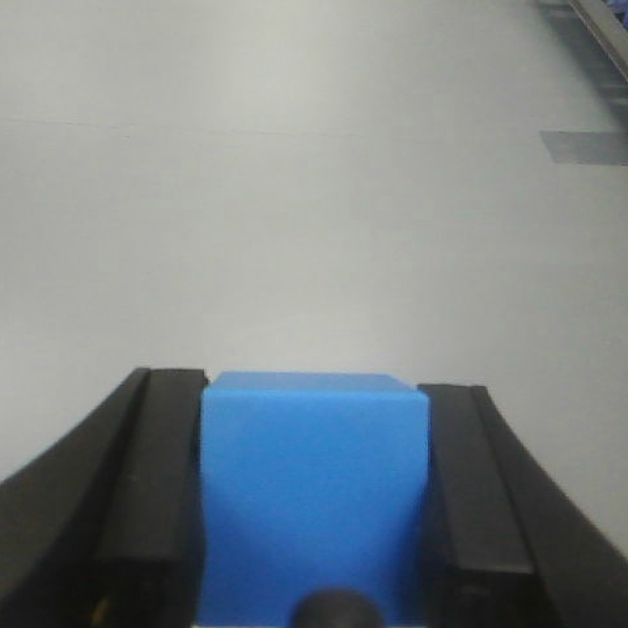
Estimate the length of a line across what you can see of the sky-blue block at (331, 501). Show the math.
Actual size ≈ 3.2 cm
Edges: (203, 498), (422, 504)
Size in pixels = √((422 − 203)² + (504 − 498)²) = 219 px
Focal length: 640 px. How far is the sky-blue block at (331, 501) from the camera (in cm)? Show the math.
Distance = focal length × actual size ÷ size in pixels = 640 × 3.2 ÷ 219 = 9.4 cm
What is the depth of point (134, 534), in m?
0.077
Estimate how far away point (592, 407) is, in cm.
127.6
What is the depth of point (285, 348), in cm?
128.8
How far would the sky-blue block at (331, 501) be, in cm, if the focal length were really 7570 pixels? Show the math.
Distance = focal length × actual size ÷ size in pixels = 7570 × 3.2 ÷ 219 = 110.6 cm
